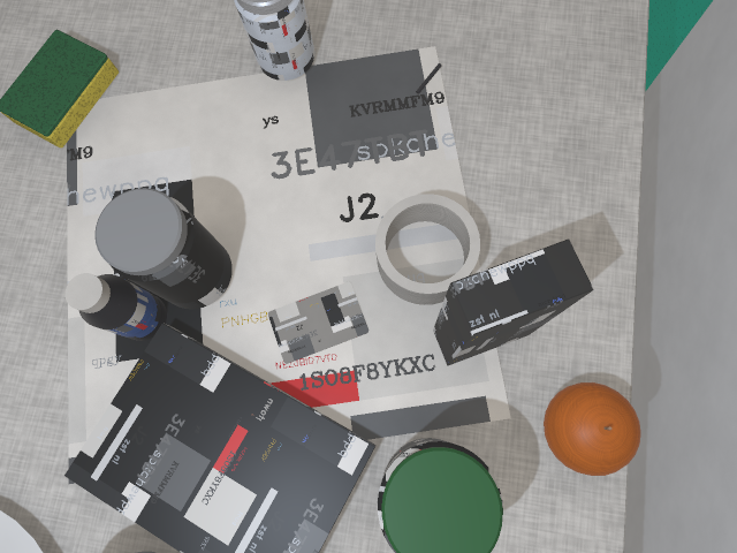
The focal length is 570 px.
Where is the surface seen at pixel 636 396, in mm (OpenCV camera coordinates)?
(384, 173, 818)

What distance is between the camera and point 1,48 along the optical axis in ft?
2.124

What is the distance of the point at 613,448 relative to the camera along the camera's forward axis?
0.443 metres

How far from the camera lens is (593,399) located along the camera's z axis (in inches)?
17.98

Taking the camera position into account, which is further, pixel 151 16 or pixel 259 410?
pixel 151 16

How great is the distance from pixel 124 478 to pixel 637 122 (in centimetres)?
59.7

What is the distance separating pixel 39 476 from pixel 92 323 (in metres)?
0.171

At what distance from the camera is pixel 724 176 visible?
2.156 feet

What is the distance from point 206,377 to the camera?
510 millimetres

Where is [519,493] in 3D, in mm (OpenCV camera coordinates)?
(133, 191, 501)

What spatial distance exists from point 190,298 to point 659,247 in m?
0.651

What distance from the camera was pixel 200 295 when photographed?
51.9cm

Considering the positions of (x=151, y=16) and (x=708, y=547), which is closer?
(x=708, y=547)

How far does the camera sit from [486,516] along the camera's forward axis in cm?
36.0

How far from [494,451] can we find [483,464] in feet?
0.439

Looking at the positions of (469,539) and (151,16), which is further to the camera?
(151,16)

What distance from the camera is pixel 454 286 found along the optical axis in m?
0.360
